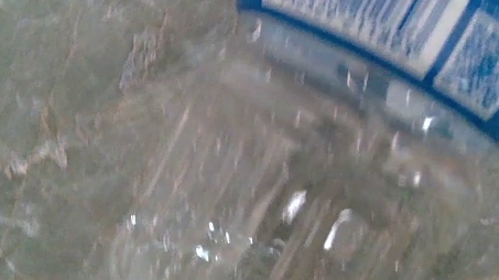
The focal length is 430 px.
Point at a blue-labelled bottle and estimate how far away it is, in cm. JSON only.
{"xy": [418, 12], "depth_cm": 6.0}
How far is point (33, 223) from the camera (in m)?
0.136
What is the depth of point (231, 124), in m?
0.128
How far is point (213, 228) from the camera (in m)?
0.132
